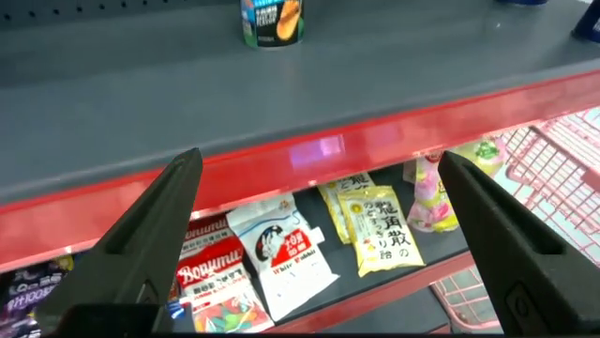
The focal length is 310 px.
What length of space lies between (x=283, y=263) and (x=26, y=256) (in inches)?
16.23

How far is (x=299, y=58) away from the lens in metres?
0.304

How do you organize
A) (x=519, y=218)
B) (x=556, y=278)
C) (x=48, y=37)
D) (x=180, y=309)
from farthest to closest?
1. (x=180, y=309)
2. (x=48, y=37)
3. (x=519, y=218)
4. (x=556, y=278)

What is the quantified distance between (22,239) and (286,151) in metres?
0.174

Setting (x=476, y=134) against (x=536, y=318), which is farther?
(x=476, y=134)

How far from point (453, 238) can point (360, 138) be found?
50.9 cm

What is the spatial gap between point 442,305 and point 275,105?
939 mm

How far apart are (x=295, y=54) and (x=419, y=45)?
0.426 feet

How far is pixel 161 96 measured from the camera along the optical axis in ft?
0.859

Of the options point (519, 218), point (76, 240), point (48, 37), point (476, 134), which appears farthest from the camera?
point (48, 37)

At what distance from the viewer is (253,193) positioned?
222 millimetres

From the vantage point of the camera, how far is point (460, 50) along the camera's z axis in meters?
0.308

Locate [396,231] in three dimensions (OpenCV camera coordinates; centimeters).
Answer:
(19.5, 11.6, 62.3)

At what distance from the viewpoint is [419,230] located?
0.650 metres

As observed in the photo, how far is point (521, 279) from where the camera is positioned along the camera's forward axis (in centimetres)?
8.0

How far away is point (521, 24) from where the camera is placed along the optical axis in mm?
359

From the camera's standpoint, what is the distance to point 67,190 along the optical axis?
0.624ft

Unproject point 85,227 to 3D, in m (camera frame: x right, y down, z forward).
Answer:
(-0.138, 0.034, 0.195)

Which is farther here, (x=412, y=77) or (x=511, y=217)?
(x=412, y=77)

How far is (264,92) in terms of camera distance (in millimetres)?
261

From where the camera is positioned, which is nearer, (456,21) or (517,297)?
(517,297)

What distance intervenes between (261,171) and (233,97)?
79mm

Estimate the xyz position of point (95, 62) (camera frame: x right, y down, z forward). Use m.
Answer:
(-0.209, -0.114, 0.309)
